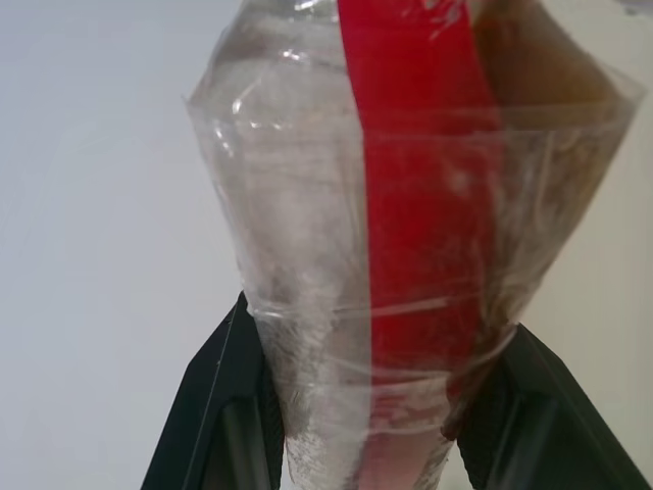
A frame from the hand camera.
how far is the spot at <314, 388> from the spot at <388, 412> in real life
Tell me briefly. I'd say 1.3cm.
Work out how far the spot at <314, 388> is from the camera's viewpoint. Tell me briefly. Approximately 6.7cm.
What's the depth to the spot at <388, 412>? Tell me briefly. Maybe 6.6cm.
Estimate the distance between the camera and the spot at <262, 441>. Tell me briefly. Close to 6.6cm.
